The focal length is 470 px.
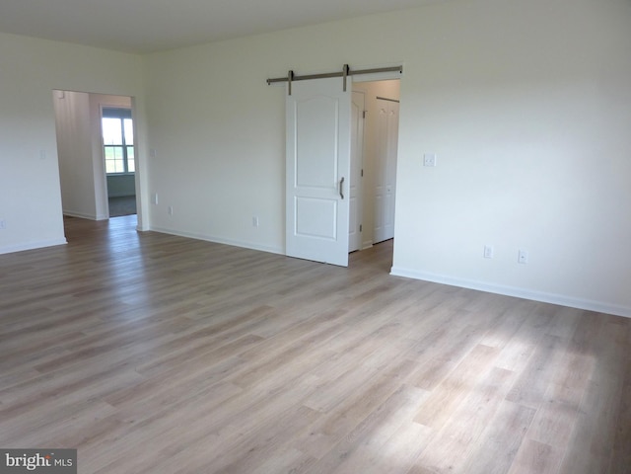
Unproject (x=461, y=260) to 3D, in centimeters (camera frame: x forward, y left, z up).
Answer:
(475, -147, -23)

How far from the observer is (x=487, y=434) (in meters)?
2.34

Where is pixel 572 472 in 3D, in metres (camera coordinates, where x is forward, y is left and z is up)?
(2.07, -1.12, -1.03)

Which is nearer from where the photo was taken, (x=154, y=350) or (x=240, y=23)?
(x=154, y=350)

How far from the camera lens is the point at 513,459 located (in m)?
2.15

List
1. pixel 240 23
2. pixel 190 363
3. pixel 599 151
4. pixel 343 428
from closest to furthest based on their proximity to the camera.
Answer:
pixel 343 428, pixel 190 363, pixel 599 151, pixel 240 23

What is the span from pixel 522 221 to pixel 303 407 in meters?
2.87

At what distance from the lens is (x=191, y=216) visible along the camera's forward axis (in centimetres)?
711

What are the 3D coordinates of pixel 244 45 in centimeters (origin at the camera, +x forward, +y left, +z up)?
(604, 91, 243)

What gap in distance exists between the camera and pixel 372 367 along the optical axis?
119 inches

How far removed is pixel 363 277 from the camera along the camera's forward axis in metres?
5.09

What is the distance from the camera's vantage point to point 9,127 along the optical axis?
5984 millimetres

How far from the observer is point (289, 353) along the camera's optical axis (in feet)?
10.6

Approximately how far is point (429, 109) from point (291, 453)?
362 centimetres

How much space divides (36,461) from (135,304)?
2.11 m

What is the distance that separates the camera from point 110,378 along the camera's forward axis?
2.85 meters

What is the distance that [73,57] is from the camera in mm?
6457

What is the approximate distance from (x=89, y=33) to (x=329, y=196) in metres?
3.54

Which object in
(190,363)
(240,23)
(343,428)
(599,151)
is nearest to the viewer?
(343,428)

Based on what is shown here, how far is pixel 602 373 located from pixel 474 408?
1.02 meters

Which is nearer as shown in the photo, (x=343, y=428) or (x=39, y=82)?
(x=343, y=428)

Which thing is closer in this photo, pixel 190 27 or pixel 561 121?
pixel 561 121

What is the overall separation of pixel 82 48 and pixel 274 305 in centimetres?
486
